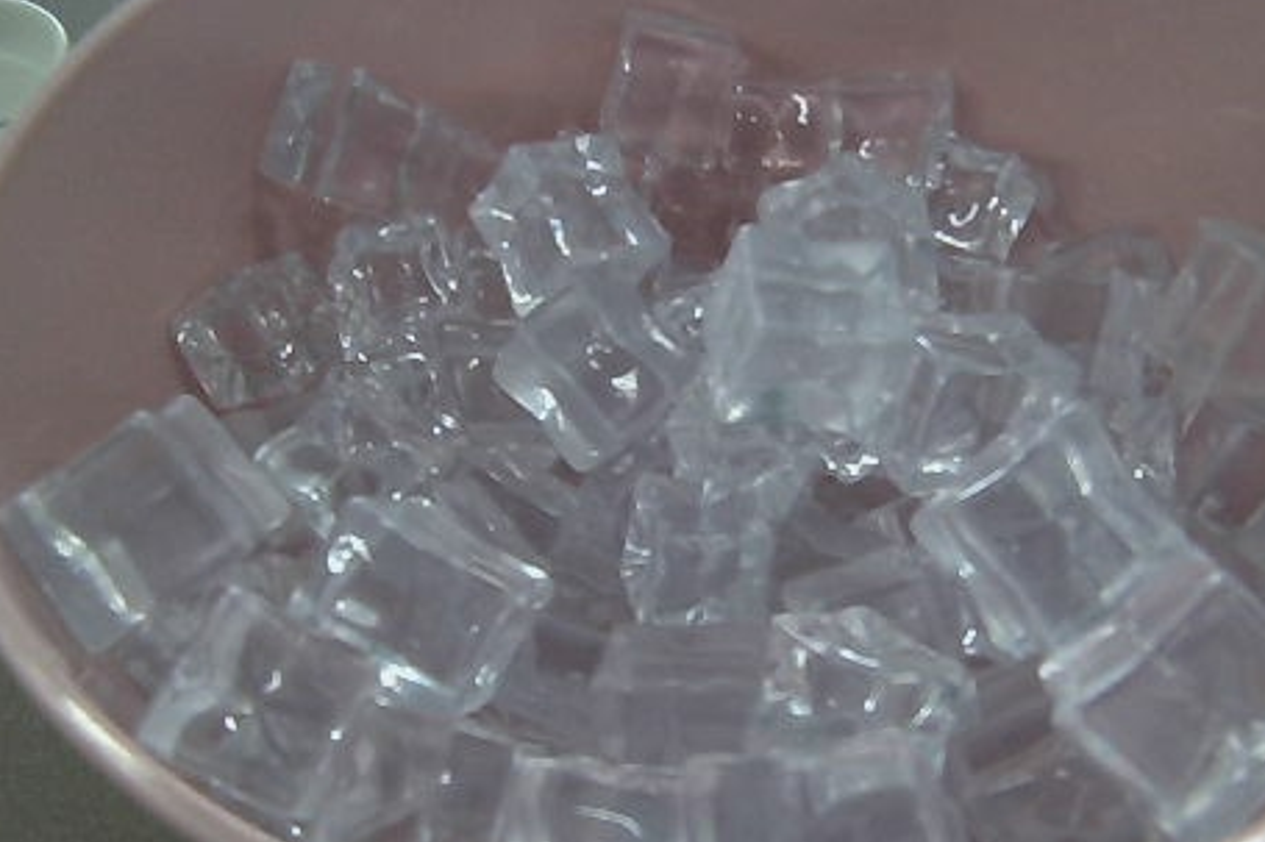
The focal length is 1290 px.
Would rotating the camera to the right push the ice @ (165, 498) further from the centre of view?
=> Yes.
Suppose the image were accidentally flipped top-to-bottom. On which side of centre would the ice then be, right or left?
=> Left.
